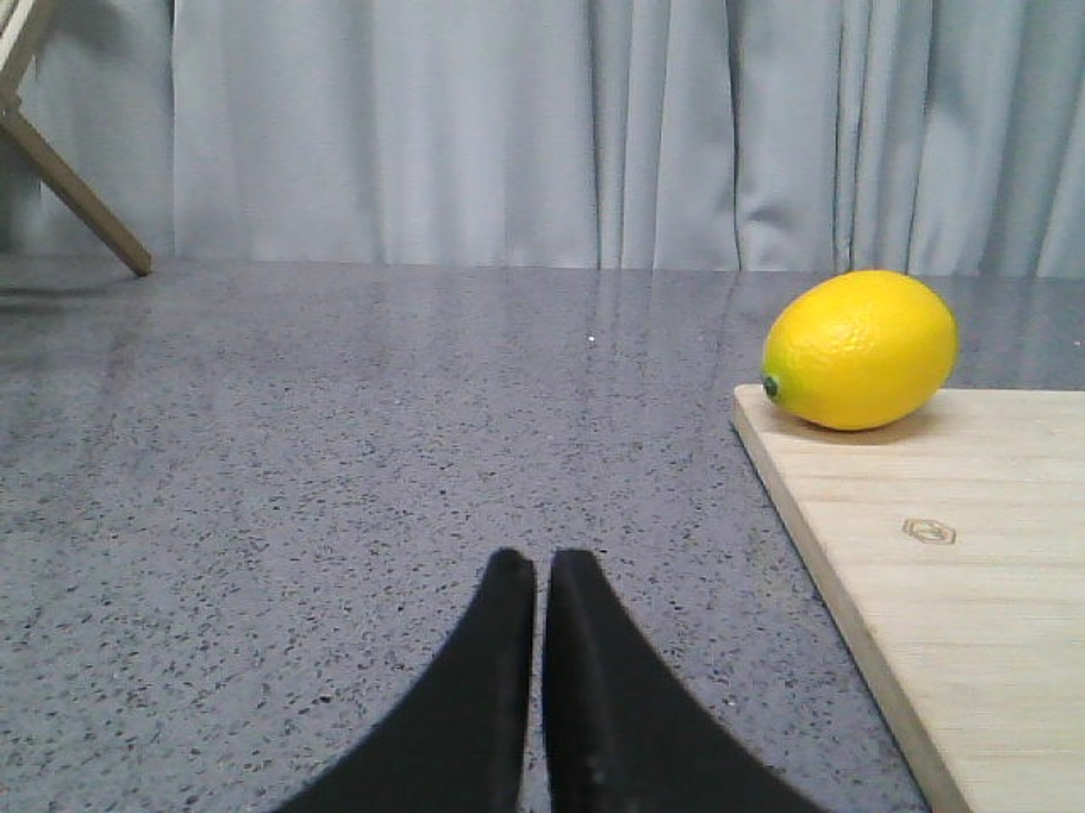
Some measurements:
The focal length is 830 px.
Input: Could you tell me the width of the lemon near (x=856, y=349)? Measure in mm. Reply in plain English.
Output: Maybe 79 mm.
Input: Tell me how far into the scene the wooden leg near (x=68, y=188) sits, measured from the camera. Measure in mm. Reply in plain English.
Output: 571 mm from the camera.
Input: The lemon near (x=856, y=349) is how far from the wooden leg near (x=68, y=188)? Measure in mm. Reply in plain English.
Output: Around 518 mm, point to point.
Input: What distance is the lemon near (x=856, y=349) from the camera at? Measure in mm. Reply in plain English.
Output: The depth is 336 mm.
